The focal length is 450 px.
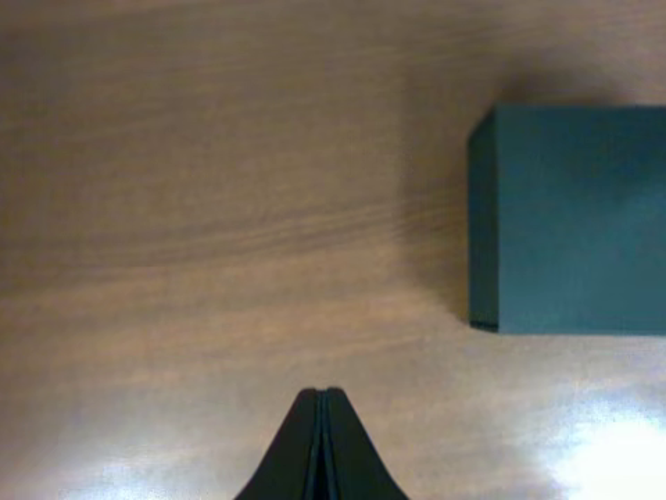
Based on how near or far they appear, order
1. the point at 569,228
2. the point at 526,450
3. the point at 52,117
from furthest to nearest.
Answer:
the point at 52,117
the point at 526,450
the point at 569,228

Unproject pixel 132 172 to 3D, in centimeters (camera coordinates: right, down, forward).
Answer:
(-20.1, -7.7, 44.8)

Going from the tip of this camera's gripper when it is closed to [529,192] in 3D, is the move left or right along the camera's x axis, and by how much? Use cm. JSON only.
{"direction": "right", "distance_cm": 15.6}

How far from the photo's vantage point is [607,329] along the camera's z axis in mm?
342

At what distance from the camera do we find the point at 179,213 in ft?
1.46

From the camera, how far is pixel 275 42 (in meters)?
0.46

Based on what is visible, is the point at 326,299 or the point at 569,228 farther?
the point at 326,299

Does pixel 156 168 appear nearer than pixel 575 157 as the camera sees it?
No

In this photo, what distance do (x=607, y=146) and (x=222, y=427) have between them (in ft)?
1.35

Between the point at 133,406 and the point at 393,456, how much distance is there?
252mm

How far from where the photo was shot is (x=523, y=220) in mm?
352

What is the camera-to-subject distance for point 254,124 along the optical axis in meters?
0.45

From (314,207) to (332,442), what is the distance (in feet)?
1.24

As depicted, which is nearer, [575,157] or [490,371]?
[575,157]

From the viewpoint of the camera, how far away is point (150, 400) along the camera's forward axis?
428 mm

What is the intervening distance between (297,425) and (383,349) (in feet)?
1.19

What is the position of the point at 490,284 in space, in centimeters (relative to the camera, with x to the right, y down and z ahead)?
(12.7, 2.7, 36.6)

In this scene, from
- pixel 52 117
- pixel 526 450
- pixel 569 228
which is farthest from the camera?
pixel 52 117

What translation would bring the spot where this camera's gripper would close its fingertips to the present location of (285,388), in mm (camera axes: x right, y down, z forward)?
(-43, 97, 331)

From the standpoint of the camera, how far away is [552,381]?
42.3 cm

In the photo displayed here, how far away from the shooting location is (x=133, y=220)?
444 millimetres

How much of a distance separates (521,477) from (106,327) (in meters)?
0.42

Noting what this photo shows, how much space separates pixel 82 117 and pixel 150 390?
284 millimetres

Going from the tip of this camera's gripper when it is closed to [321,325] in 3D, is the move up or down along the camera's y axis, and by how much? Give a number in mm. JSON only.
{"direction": "down", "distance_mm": 38}

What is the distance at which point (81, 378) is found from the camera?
16.97 inches

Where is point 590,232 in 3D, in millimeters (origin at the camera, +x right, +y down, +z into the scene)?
(199, -13, 349)

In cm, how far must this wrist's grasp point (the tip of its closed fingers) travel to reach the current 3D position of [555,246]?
31.0
